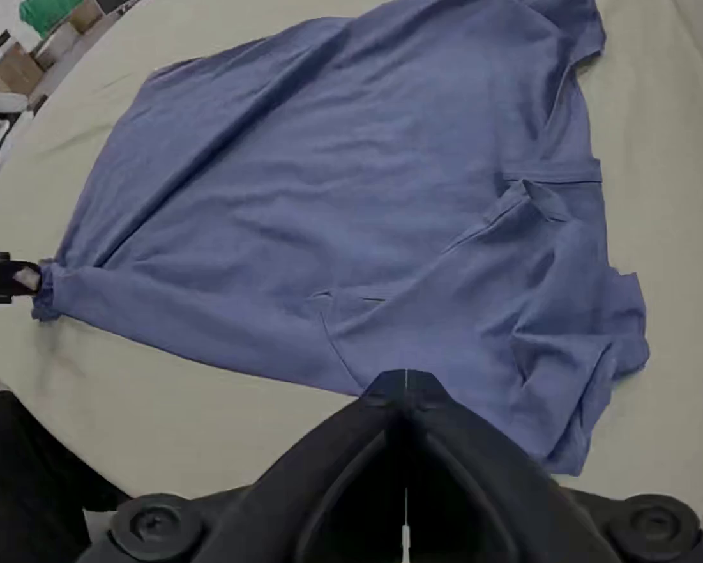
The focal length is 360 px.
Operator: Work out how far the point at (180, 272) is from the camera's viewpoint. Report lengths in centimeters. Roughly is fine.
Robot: roughly 30 cm
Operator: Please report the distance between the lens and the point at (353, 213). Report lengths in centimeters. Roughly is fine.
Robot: roughly 27 cm
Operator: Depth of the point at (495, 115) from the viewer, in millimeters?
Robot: roughly 260 mm
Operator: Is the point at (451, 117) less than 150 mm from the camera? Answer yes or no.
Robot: no
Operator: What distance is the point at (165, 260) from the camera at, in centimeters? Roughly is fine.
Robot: roughly 31 cm
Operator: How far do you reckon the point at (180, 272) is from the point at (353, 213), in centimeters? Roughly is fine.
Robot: roughly 16 cm
